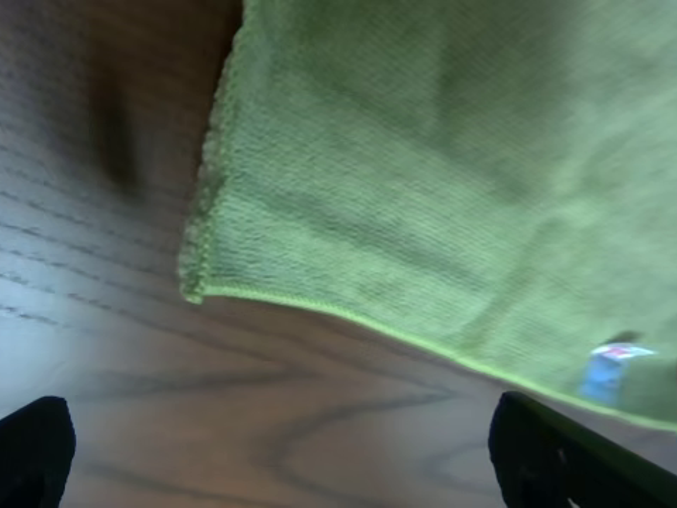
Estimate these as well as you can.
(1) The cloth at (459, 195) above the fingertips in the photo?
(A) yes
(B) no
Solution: (A) yes
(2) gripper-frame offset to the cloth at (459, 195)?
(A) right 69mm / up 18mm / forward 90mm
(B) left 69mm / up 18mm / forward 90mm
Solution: (A) right 69mm / up 18mm / forward 90mm
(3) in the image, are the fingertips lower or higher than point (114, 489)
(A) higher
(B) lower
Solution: (A) higher
